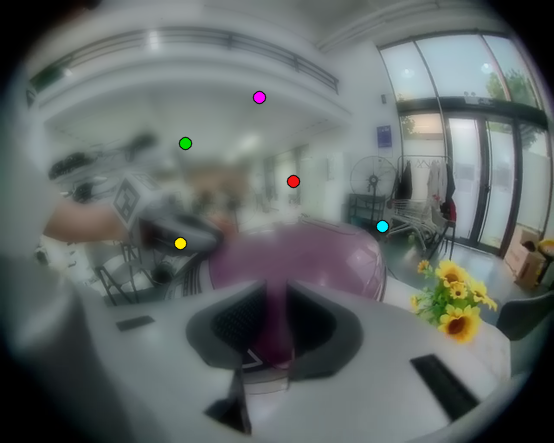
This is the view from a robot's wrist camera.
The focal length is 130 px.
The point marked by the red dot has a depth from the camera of 16ft.
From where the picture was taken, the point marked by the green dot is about 11ft away.
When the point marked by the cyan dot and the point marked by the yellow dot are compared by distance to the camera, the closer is the point marked by the yellow dot.
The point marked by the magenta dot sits 6ft from the camera.
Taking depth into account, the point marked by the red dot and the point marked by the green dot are 13ft apart.
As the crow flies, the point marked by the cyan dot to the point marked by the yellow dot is 11ft.
